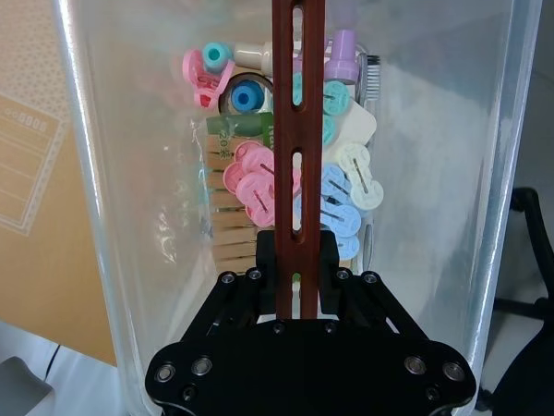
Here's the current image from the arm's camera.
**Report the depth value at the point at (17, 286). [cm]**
The point at (17, 286) sits about 50.9 cm away.

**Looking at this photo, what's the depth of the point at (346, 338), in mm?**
Around 119 mm.

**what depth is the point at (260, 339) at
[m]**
It's about 0.119 m away.

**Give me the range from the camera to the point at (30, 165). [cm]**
Close to 48.6 cm.

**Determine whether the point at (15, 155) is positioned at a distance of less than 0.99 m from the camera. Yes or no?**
yes

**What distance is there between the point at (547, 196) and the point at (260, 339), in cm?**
Estimated: 123.8 cm.

